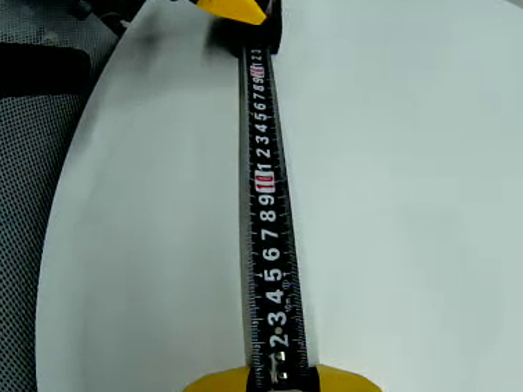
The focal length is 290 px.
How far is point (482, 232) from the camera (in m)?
0.154
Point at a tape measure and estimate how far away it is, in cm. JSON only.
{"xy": [274, 320], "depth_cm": 11.4}
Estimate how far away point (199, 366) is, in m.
0.127
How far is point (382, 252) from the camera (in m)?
0.150
